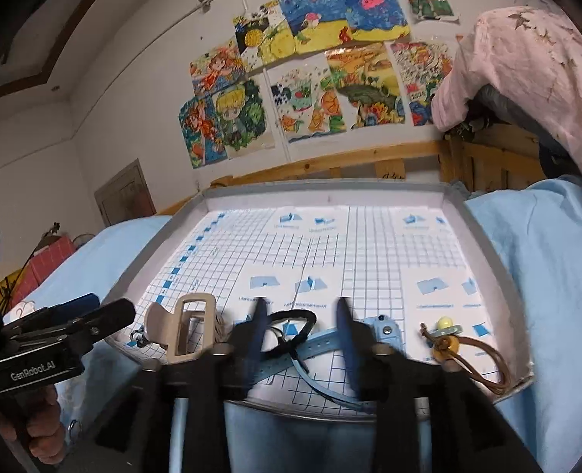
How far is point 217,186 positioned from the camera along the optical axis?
1048mm

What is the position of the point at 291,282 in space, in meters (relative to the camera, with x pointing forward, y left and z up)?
(0.197, -0.001, -0.039)

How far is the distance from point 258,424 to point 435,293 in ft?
0.512

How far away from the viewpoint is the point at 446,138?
0.691 metres

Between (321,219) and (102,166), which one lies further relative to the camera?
(102,166)

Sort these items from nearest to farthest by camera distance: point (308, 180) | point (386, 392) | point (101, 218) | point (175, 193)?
point (386, 392), point (308, 180), point (175, 193), point (101, 218)

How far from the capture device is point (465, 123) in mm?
489

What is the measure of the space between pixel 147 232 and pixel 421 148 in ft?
2.962

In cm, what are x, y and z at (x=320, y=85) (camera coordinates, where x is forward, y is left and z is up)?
(81.0, -11.3, 61.2)

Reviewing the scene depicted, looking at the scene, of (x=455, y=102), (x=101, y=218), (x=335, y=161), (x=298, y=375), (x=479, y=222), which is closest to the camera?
(x=298, y=375)

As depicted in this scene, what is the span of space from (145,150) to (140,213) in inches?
19.04

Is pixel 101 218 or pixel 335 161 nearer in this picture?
pixel 335 161

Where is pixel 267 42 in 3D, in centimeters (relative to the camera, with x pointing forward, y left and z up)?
(76.9, 10.9, 84.8)

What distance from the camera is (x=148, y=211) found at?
1.436m

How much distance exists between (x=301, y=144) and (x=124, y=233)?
0.810m

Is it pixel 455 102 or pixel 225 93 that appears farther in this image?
pixel 225 93

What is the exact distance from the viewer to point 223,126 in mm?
1011

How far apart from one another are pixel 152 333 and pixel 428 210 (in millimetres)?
297

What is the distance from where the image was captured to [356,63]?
0.723 m

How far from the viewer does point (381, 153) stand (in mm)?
820

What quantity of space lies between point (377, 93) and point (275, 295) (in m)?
0.902

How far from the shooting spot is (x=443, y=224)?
22.0 cm

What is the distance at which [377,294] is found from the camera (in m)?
0.169
